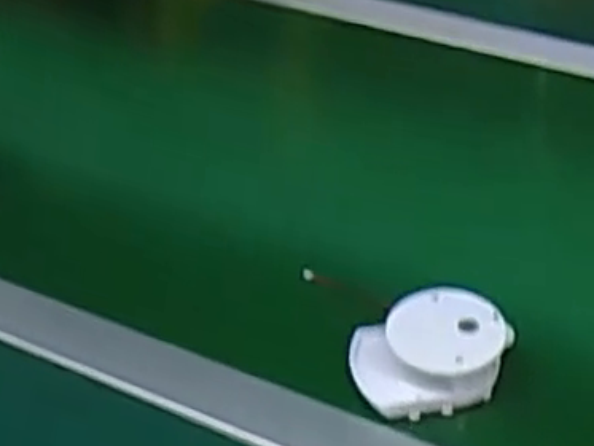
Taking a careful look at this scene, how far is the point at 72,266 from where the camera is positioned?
2.692 feet

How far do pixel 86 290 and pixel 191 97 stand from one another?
28.5 cm

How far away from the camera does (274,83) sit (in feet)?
3.489

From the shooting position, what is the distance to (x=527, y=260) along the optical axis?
40.24 inches

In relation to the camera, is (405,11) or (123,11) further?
(123,11)

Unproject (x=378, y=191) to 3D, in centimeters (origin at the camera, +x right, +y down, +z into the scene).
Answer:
(7.5, -2.9, 98.7)

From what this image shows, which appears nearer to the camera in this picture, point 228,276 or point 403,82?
point 228,276

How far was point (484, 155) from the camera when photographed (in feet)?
3.340

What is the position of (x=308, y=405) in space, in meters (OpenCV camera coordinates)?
(0.006, 0.101, 0.594)

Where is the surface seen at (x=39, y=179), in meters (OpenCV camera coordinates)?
(-0.196, -0.033, 0.831)

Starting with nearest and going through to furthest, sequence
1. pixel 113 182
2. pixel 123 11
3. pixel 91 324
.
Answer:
pixel 91 324 → pixel 113 182 → pixel 123 11

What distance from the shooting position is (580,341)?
1.025 meters

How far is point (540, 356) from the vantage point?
101.7 cm

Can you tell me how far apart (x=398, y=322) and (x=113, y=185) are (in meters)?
0.361

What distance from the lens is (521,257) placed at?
1.020 metres

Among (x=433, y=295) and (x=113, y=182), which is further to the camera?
(x=113, y=182)

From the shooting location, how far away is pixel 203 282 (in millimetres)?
893

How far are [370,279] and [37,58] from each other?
1.516 feet

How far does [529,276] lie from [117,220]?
15.89 inches

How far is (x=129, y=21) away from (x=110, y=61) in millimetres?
46

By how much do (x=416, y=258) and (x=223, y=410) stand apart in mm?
441

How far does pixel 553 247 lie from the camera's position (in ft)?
3.362

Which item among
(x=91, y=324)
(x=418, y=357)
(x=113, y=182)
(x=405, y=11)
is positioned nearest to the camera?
(x=418, y=357)
